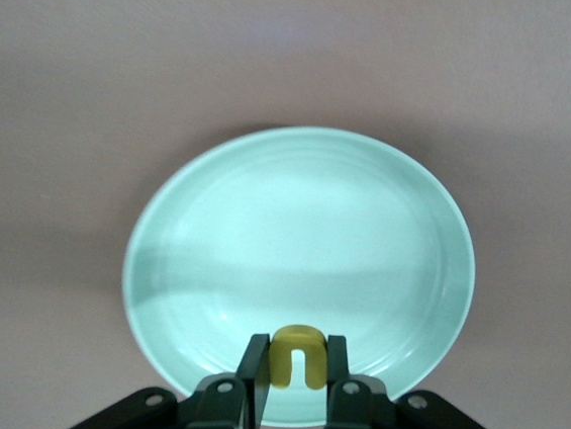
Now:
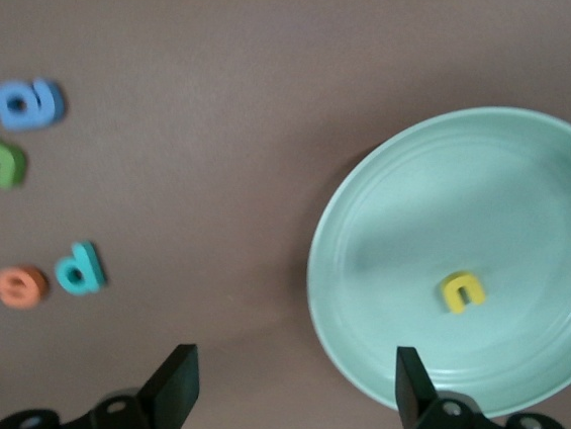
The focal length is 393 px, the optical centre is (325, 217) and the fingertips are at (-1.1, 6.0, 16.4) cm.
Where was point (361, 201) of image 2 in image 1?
[240, 172]
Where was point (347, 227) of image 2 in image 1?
[213, 189]
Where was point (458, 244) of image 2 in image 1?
[312, 259]
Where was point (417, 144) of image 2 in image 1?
[323, 147]
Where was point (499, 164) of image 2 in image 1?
[385, 206]
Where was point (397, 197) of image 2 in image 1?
[279, 187]
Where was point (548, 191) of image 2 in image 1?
[413, 251]
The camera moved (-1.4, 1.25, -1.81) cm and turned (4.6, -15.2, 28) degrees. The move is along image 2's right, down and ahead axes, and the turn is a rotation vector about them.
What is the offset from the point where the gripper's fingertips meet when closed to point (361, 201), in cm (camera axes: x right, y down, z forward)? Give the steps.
Same point in image 1: (240, 172)
Lens distortion: small
Corrected for the turn = (240, 172) rotated by (-4.6, 15.2, -28) degrees = (338, 223)
Parallax in x = 338 - 361 = -23 px
Pixels from centre = 338 - 325 = 13 px
Depth = (focal length * move right - pixels from centre * move ahead) / parallax = (393 * (-1.4) - 13 * (-1.81)) / (-23) = (-550.2 - (-23.53)) / (-23) = -526.67 / (-23) = 22.9 cm
Right of the camera = (x - centre x) * depth / focal length = (361 - 325) * 22.9 / 393 = 2.1 cm
Down from the camera = (y - centre y) * depth / focal length = (201 - 217) * 22.9 / 393 = -0.9 cm
Offset = (right, down, depth) - fingertips = (2.1, -0.9, 22.9) - (-1.1, 6.0, 16.4) = (3.2, -6.9, 6.5) cm
Would the fingertips close on that exact spot? no
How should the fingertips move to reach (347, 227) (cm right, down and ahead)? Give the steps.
Same point in image 1: (213, 189)
Lens distortion: small
Corrected for the turn = (213, 189) rotated by (-4.6, 15.2, -28) degrees = (324, 249)
Parallax in x = 324 - 347 = -23 px
Pixels from centre = 324 - 325 = -1 px
Depth = (focal length * move right - pixels from centre * move ahead) / parallax = (393 * (-1.4) - (-1) * (-1.81)) / (-23) = (-550.2 - 1.81) / (-23) = -552.01 / (-23) = 24.0 cm
Right of the camera = (x - centre x) * depth / focal length = (347 - 325) * 24.0 / 393 = 1.3 cm
Down from the camera = (y - centre y) * depth / focal length = (227 - 217) * 24.0 / 393 = 0.6 cm
Offset = (right, down, depth) - fingertips = (1.3, 0.6, 24.0) - (-1.1, 6.0, 16.4) = (2.4, -5.4, 7.6) cm
Would the fingertips close on that exact spot? no
